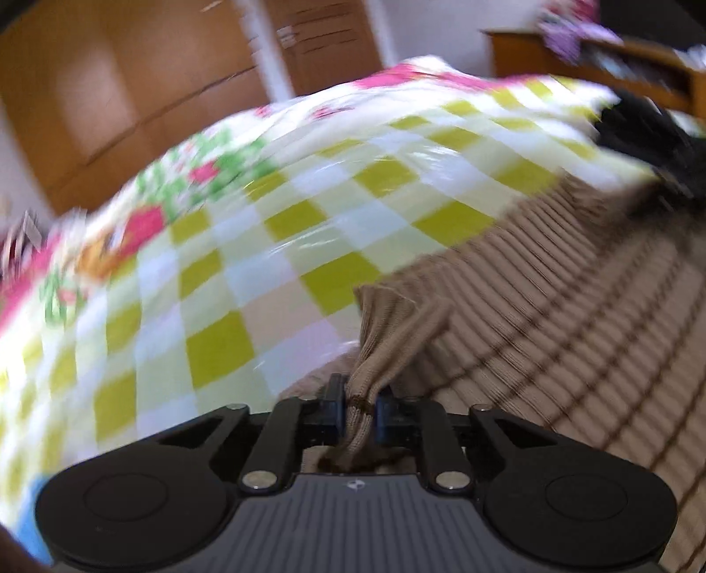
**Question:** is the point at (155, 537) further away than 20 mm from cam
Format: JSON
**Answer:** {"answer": true}

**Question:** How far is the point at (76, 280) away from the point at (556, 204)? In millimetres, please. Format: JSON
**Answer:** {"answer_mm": 621}

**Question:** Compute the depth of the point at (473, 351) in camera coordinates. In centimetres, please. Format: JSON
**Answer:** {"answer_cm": 16.7}

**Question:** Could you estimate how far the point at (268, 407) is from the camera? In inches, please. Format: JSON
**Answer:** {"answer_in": 7.5}

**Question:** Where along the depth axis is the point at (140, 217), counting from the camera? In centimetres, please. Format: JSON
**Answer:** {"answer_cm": 43.4}

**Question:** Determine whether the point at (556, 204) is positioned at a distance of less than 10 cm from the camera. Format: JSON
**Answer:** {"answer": false}

